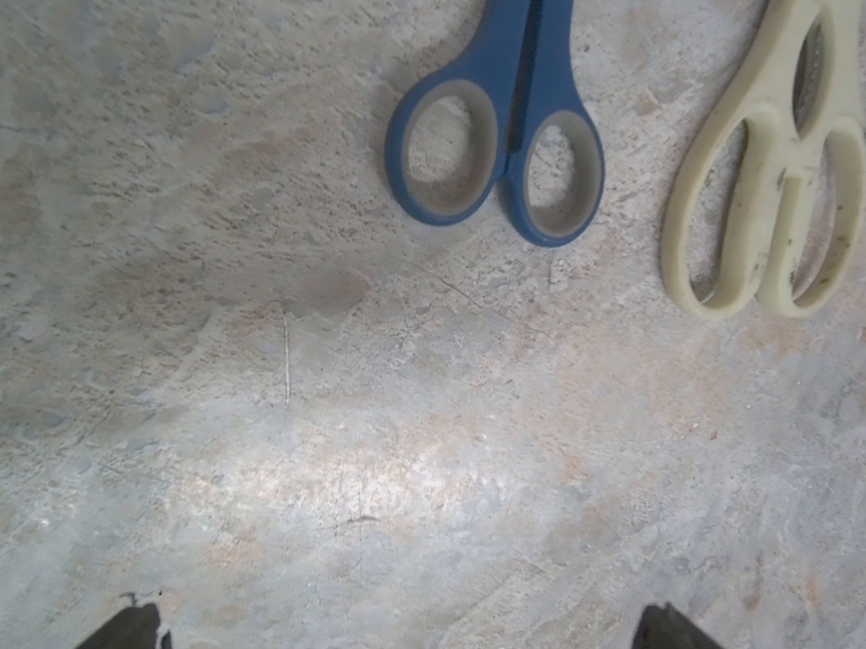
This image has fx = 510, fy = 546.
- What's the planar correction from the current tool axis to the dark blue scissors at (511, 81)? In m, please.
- right by 0.028 metres; up by 0.083 metres
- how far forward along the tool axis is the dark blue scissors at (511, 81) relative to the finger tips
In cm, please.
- roughly 8.3 centimetres
